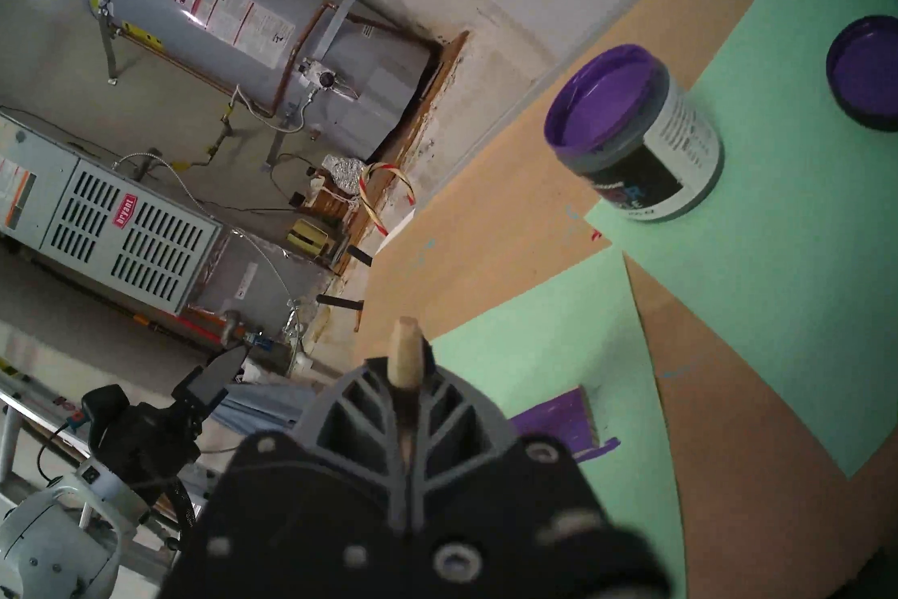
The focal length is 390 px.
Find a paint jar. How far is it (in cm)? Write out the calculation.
Position in the image: (622, 124)
Opposite edges: (588, 181), (684, 96)
Size in the image = sqrt((684 - 588)^2 + (181 - 96)^2) = 128 px
True size: about 6.2 cm
Distance from the camera = focal length * true size / size in the image = 390 * 6.2 / 128 = 18.9 cm
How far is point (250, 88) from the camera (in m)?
1.565
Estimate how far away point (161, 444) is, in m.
0.323
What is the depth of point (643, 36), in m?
0.300
